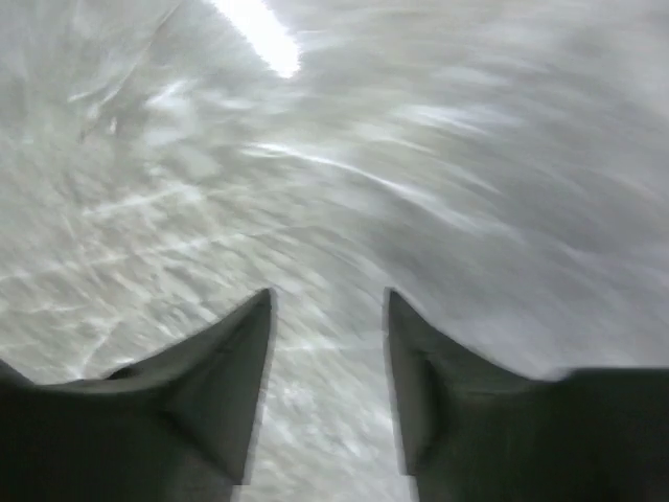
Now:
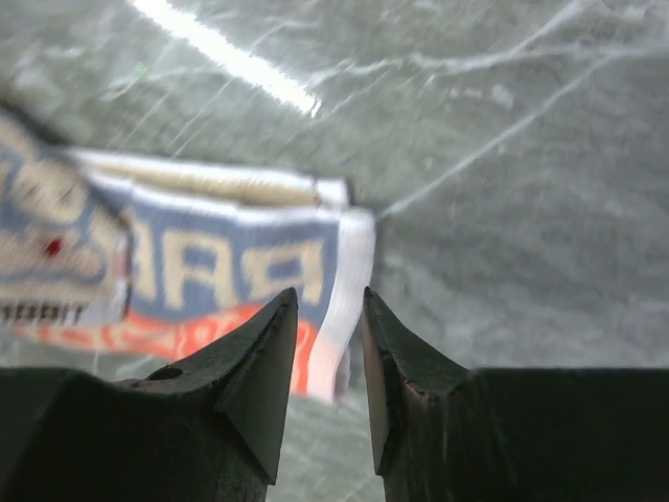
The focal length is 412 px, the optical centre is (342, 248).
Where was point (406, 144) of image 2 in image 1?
[515, 295]
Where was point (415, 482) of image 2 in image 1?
on the gripper
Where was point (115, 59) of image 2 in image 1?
[280, 128]
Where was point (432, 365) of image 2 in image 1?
on the gripper
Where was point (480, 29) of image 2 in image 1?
[619, 246]
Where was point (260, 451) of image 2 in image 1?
on the gripper
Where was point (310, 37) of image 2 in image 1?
[483, 194]
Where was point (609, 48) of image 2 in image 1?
out of view
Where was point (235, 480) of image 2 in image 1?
on the gripper
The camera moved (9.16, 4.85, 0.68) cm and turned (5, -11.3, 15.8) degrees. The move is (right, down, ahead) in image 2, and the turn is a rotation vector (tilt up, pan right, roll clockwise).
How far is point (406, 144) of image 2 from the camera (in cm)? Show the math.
In image 1: (515, 295)
Lens distortion: small
Without the rotation = (515, 295) rotated by (-5, 11.3, -15.8) degrees = (635, 272)
Disparity in x = 635 - 406 = 229 px
Pixels from centre = 635 - 342 = 293 px
Depth = (focal length * move right - pixels from centre * move ahead) / disparity = (412 * 9.16 - 293 * 0.68) / 229 = (3773.92 - 199.24) / 229 = 3574.68 / 229 = 15.6 cm
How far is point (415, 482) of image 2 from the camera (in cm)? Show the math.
In image 1: it moves with the camera, so can't triangulate
Estimated depth: about 6.2 cm
